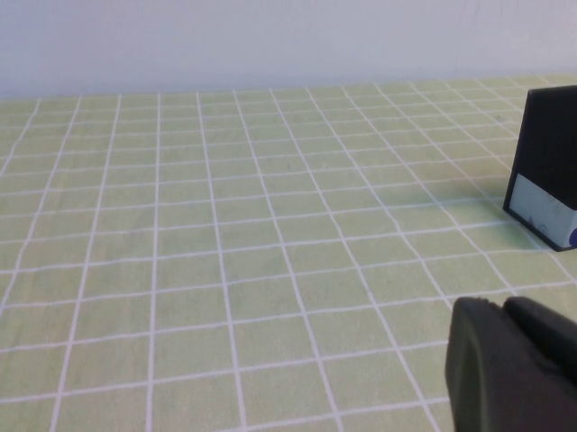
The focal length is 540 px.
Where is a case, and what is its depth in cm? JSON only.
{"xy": [550, 170], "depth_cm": 42.5}
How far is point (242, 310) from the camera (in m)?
0.363
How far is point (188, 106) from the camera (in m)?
0.677
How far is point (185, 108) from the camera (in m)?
0.672
